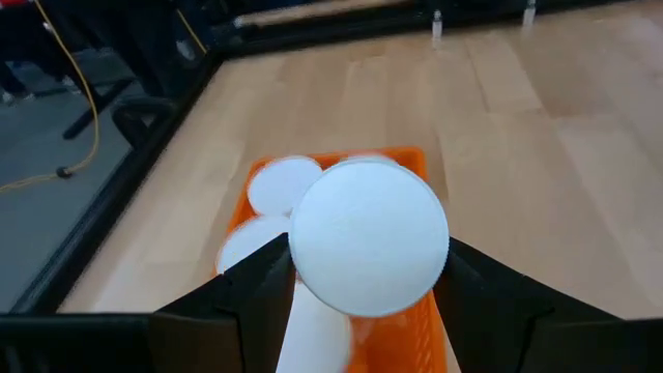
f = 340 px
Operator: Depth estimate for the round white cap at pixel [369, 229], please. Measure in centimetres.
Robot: Looks like 10 centimetres.
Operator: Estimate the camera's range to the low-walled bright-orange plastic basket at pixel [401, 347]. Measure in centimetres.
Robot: The low-walled bright-orange plastic basket at pixel [401, 347] sits about 18 centimetres away.
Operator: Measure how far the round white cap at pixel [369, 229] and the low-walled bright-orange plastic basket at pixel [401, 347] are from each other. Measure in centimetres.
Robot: 11 centimetres or so.
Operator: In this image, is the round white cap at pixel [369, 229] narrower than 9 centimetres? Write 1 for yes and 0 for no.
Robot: 1
